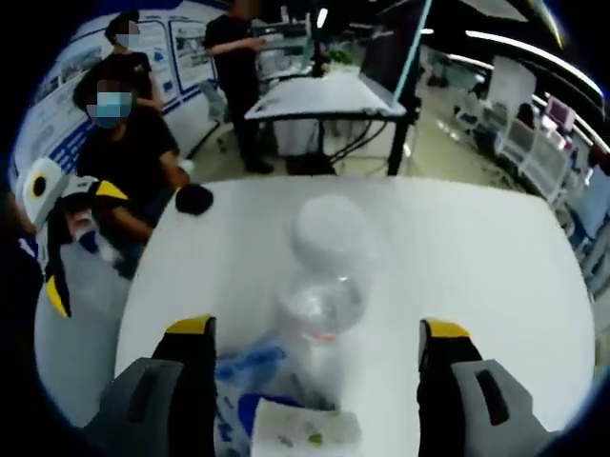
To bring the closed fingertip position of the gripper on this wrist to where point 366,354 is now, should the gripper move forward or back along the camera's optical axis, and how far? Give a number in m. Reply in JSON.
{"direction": "forward", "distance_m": 0.062}

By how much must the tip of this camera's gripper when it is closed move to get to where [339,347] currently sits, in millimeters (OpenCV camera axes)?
(17, 72, 68)

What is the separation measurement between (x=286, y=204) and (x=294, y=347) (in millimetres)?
227

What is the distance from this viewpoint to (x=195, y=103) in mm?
1910

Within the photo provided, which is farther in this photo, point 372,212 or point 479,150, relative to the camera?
point 479,150

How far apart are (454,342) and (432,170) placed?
214.8cm

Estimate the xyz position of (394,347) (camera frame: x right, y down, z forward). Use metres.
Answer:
(0.091, 0.132, 0.191)

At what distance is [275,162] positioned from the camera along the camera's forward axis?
1801mm

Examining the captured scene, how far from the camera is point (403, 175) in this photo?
168.2cm

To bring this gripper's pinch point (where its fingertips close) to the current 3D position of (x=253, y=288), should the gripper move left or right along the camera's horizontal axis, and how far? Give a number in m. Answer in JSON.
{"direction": "left", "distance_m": 0.090}

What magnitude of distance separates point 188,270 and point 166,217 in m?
0.160

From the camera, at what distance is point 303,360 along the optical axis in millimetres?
188

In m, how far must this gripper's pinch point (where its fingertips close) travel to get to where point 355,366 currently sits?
0.110

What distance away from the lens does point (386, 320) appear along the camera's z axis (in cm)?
21.3

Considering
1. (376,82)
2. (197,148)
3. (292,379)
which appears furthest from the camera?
(197,148)

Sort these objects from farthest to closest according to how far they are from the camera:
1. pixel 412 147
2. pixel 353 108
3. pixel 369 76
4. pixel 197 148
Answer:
1. pixel 197 148
2. pixel 412 147
3. pixel 369 76
4. pixel 353 108

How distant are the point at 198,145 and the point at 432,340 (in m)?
2.968

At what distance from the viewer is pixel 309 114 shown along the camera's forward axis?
282mm

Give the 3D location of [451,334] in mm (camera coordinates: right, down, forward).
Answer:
(66, 50, 72)

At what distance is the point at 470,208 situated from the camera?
0.331m

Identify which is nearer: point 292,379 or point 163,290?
point 292,379

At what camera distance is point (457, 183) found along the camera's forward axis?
38.1cm

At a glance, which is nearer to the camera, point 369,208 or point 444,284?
point 444,284

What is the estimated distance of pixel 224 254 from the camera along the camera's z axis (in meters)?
0.277

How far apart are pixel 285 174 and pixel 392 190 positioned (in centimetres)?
141.3

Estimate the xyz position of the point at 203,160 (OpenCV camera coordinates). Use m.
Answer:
(-1.300, -0.846, 2.008)

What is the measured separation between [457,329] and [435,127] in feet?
12.027
